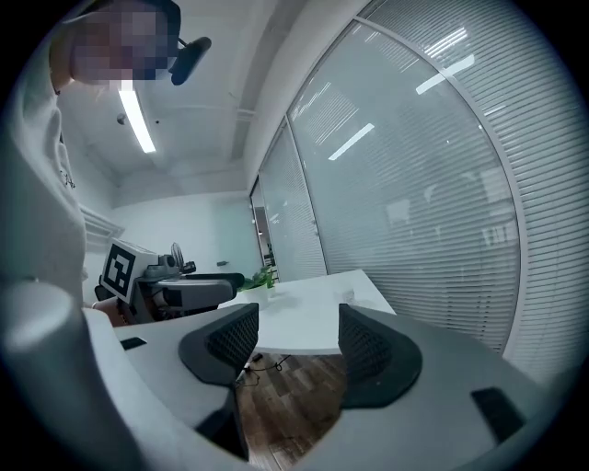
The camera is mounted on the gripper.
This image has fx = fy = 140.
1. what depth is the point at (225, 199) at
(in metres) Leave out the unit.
2.65
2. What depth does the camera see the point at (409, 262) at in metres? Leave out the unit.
0.53
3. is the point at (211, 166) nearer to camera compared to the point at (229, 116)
No
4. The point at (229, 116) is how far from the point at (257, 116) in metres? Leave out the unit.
0.49
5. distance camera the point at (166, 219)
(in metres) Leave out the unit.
2.08
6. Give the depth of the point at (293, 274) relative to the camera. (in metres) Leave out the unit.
1.56
